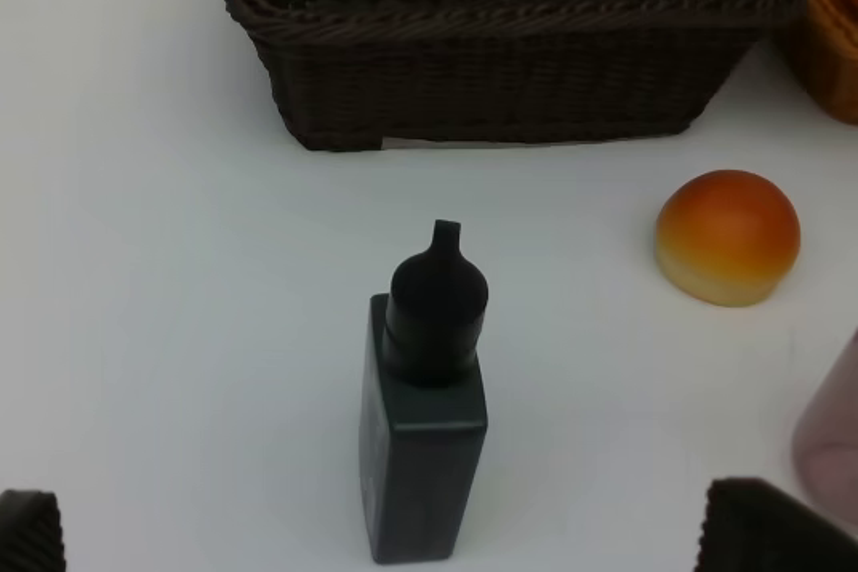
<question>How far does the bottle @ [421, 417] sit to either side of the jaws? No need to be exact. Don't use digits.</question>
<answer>Right two centimetres</answer>
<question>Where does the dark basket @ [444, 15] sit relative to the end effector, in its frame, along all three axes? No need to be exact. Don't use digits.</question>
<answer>Right four centimetres, up one centimetre, forward thirty-six centimetres</answer>
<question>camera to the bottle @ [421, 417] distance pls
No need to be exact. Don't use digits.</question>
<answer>Twenty-nine centimetres</answer>
